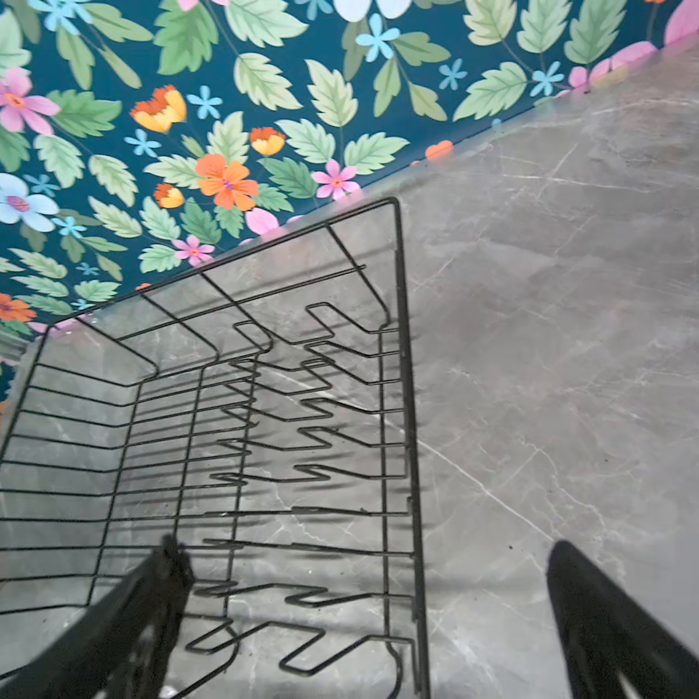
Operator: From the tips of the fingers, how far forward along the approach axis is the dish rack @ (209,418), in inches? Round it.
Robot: About 12 in along the axis.
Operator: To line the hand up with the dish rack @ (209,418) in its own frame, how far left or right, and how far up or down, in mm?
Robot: In the tool frame, pointing the fingers straight at the dish rack @ (209,418) calls for a shift of 172 mm to the left and 196 mm down.
